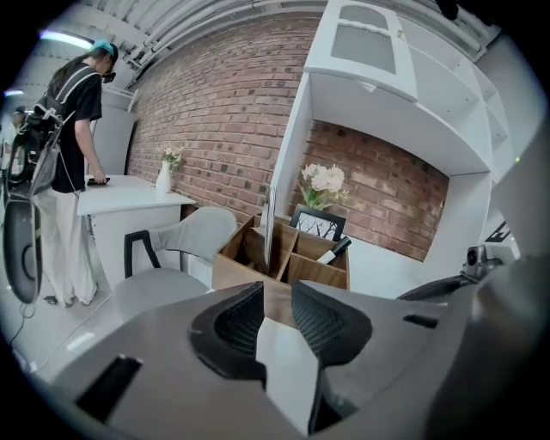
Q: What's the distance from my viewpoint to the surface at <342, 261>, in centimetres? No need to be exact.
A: 20
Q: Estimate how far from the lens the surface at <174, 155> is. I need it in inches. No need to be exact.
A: 25
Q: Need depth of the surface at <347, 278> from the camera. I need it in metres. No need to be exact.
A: 0.16
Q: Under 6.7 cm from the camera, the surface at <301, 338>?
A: no
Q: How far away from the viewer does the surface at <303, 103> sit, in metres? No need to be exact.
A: 0.27
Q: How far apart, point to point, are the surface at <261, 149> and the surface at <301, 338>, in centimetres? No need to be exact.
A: 69
